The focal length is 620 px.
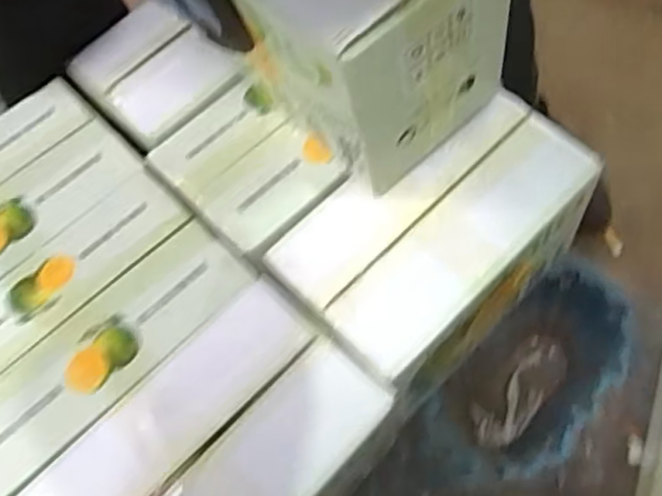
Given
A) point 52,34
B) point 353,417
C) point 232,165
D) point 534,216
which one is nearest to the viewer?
point 353,417

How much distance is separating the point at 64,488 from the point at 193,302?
0.158 meters

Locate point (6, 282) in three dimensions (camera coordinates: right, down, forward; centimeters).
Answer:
(-26.7, 2.8, 53.3)

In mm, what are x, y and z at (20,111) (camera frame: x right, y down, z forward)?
(-295, -132, 611)

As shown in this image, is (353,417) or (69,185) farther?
(69,185)

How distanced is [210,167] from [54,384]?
219mm

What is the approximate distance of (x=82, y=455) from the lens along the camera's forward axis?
459mm

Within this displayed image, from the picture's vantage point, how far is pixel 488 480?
23.22 inches

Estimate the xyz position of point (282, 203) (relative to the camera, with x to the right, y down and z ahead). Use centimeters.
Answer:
(-4.1, -3.9, 53.6)

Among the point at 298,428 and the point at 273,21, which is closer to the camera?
the point at 273,21

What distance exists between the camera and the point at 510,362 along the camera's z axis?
29.56 inches

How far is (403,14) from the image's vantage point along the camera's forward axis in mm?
362

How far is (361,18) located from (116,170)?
0.304 m

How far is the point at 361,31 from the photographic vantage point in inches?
14.04

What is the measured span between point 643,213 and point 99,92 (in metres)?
0.708

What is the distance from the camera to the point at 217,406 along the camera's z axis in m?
0.463

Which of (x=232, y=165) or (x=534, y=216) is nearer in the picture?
(x=534, y=216)

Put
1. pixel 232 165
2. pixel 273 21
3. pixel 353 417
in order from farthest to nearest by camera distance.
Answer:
pixel 232 165
pixel 353 417
pixel 273 21

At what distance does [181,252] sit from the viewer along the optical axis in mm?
525

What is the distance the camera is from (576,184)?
0.508 m

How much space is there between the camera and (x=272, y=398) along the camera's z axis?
18.17 inches

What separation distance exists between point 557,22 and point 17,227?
32.92 inches

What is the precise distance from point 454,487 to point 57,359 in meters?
0.376
